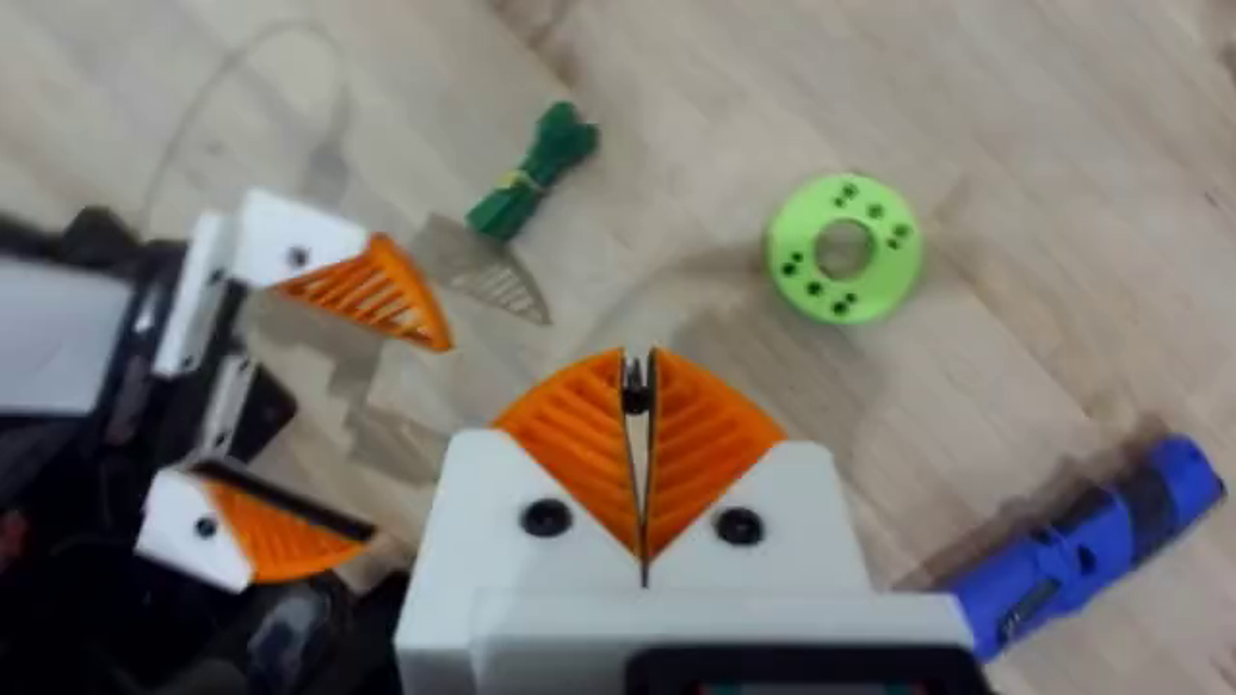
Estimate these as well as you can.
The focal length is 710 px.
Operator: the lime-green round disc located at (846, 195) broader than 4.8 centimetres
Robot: yes
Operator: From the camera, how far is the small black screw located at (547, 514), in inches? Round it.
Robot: It's about 5 inches away.
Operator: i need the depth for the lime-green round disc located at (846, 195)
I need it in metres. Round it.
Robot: The camera is 0.43 metres from the lime-green round disc located at (846, 195).
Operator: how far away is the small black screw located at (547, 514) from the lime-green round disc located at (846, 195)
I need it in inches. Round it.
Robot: My estimate is 14 inches.
